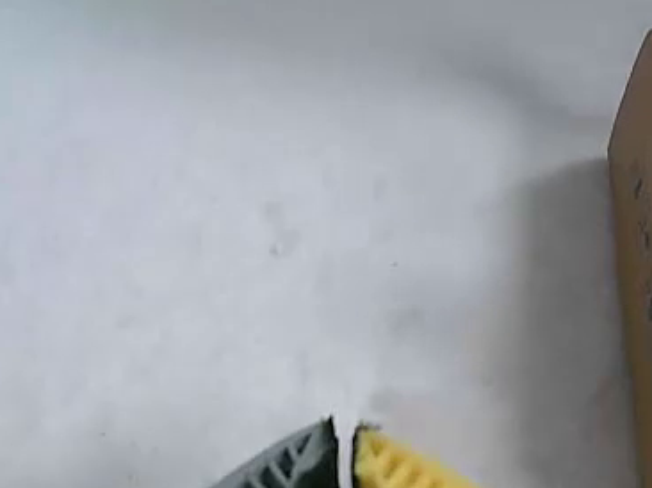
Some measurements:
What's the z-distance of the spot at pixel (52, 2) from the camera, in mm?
368 mm
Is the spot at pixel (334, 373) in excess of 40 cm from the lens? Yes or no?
no
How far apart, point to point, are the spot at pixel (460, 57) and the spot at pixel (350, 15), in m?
0.055 m
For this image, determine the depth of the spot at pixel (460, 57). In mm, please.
345 mm
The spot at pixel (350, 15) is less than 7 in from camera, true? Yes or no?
no
